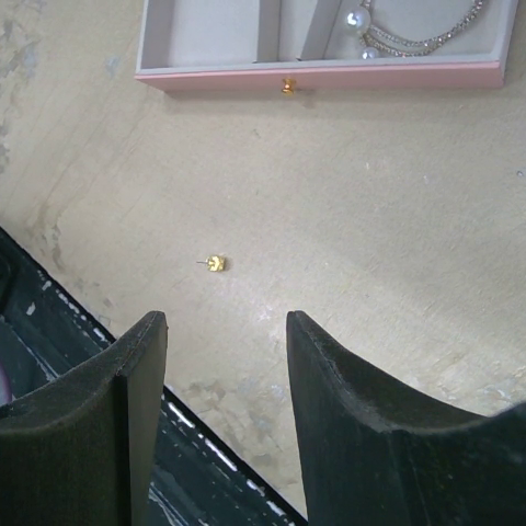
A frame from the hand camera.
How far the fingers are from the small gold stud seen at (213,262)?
17.1 centimetres

